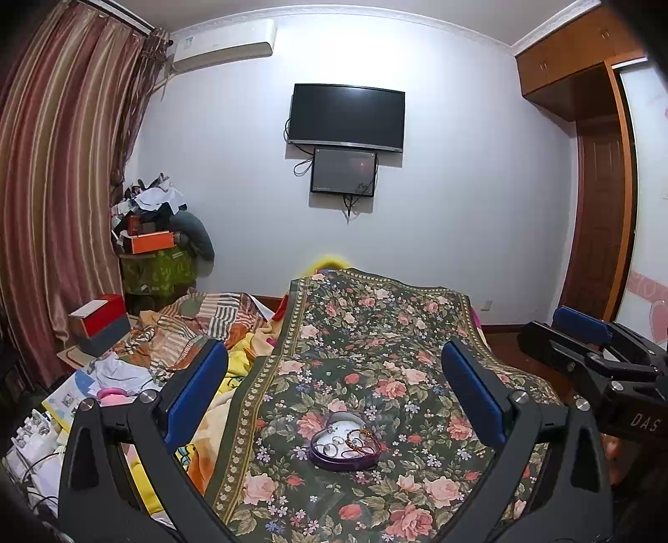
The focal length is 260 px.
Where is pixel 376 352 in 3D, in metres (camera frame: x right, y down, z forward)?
(0.105, 0.209, 0.619)

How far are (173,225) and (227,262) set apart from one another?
50.5 cm

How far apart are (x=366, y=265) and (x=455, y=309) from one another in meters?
0.862

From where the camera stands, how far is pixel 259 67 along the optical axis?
138.7 cm

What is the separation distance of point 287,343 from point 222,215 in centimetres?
132.3

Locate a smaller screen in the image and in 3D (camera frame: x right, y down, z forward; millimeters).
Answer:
(343,171), at (54, -612, 1521)

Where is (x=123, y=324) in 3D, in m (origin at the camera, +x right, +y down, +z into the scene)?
(-0.954, 0.250, 0.844)

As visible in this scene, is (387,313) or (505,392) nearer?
(505,392)

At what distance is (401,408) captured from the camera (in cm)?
39.6

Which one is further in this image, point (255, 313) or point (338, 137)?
point (338, 137)

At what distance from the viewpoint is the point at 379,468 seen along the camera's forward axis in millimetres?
289

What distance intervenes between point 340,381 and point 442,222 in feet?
4.947

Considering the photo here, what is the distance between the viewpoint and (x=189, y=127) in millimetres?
1499

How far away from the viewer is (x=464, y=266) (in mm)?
1743

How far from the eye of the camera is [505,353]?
158.5cm

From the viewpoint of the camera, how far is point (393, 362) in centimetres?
52.5

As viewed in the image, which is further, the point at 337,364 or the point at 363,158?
the point at 363,158

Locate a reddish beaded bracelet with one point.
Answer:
(363,443)

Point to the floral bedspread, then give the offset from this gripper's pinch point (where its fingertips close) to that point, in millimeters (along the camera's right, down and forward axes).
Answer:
[375, 334], offset (125, 168, 642)

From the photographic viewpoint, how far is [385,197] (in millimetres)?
1631
